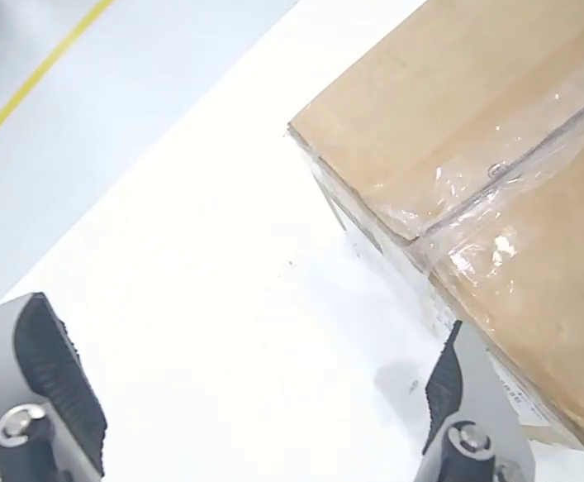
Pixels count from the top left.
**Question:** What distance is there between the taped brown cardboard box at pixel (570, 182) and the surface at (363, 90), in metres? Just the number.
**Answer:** 0.124

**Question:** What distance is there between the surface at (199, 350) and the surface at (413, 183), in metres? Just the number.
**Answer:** 0.288

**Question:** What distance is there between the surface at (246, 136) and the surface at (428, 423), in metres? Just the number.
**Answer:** 0.370

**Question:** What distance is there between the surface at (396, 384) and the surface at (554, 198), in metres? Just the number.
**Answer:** 0.202

